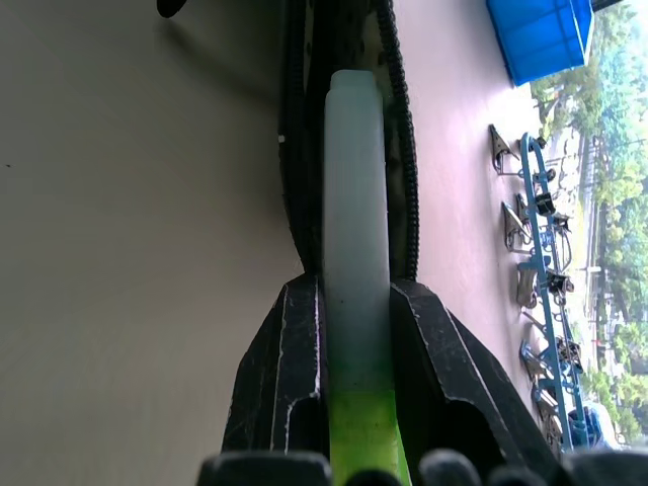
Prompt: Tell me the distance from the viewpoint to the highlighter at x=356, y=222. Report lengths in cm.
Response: I'd estimate 8.8cm.

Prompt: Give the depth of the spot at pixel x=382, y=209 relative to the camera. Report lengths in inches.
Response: Around 3.6in.

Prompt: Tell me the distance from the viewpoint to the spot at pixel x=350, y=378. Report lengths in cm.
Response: 7.9cm, roughly.

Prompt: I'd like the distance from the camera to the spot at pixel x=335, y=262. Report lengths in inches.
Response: Its depth is about 3.4in.

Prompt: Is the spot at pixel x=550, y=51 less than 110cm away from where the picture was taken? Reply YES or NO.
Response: YES

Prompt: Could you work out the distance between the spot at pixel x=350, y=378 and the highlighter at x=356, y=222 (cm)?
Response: Close to 3.3cm.

